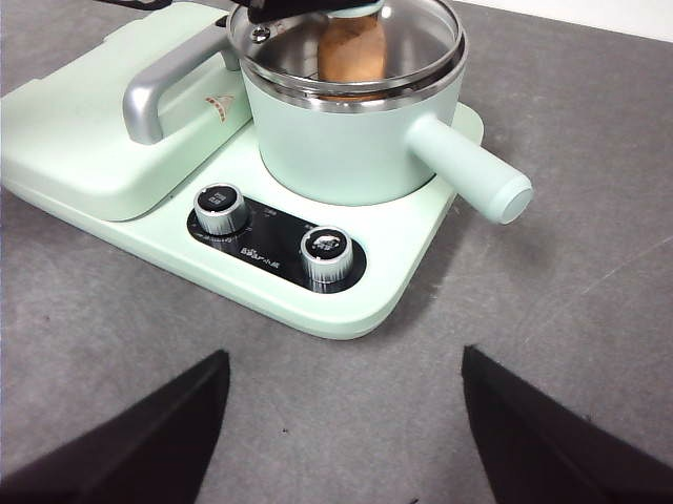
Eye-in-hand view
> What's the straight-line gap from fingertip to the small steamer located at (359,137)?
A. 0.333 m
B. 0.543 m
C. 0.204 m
C
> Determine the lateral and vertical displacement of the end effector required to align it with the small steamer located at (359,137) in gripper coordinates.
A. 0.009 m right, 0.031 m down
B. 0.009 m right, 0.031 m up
B
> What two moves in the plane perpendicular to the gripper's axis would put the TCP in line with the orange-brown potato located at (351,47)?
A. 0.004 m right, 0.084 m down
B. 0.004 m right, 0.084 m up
B
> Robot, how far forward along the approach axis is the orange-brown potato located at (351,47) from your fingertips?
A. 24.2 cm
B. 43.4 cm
A
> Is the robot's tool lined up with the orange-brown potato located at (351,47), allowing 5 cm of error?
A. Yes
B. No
B
